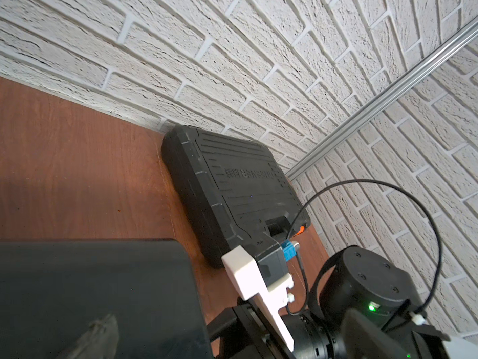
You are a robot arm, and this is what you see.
fingertips—the black tool case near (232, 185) distance? 36.3 cm
